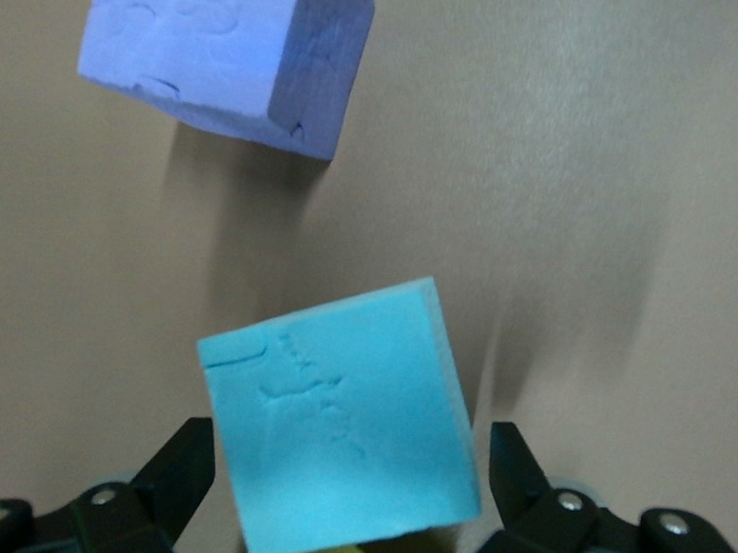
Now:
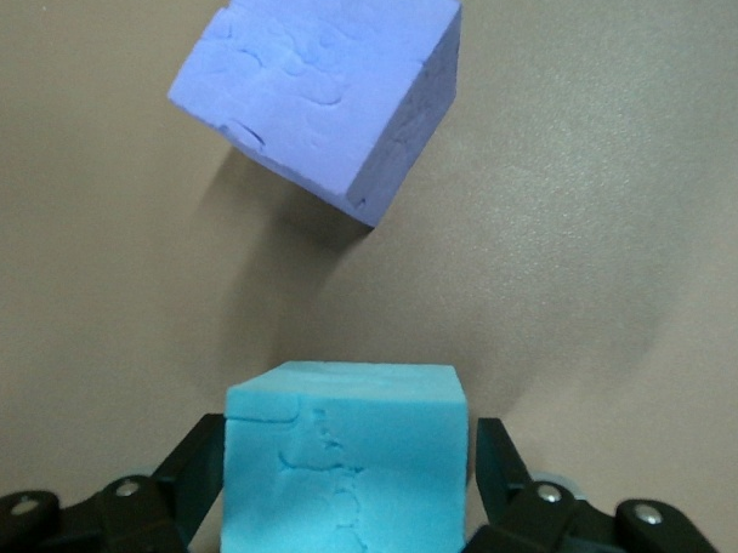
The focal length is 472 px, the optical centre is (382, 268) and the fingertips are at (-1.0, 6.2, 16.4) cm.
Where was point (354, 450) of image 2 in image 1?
[328, 364]
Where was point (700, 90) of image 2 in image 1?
out of view
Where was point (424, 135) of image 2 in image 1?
[350, 51]
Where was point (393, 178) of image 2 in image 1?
[331, 102]
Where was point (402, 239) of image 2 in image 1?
[363, 166]
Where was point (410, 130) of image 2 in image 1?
[328, 44]
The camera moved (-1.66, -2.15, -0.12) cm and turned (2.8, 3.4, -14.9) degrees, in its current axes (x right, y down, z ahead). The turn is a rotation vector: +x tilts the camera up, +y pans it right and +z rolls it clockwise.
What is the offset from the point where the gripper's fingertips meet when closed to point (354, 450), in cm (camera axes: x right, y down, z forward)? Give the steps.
In image 1: (328, 364)
Lens distortion: small
With the camera's turn undone = (328, 364) rotated by (-2.8, -3.4, 14.9) degrees = (273, 368)
Shift in y = 368 - 450 = -82 px
Pixels from centre = 368 - 268 = 100 px
Depth = (focal length * move down - pixels from centre * move ahead) / shift = (472 * (-2.15) - 100 * (-0.12)) / (-82) = (-1014.8 - (-12)) / (-82) = -1002.8 / (-82) = 12.2 cm
Right of the camera = (x - centre x) * depth / focal length = (354 - 382) * 12.2 / 472 = -0.7 cm
Down from the camera = (y - centre y) * depth / focal length = (450 - 268) * 12.2 / 472 = 4.7 cm
From the fingertips = (right, down, depth) - fingertips = (-0.7, 4.7, 12.2) - (-1.0, 6.2, 16.4) = (0.3, -1.5, -4.2) cm
Between the fingers? no
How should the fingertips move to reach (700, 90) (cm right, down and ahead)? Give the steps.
In image 1: out of view, so can't triangulate
Estimated depth ≈ 16.8 cm
Right of the camera ≈ 11.5 cm
Down from the camera ≈ -6.4 cm
From the fingertips = (right, down, depth) - fingertips = (11.5, -6.4, 16.8) - (-1.0, 6.2, 16.4) = (12.5, -12.6, 0.4) cm
Between the fingers? no
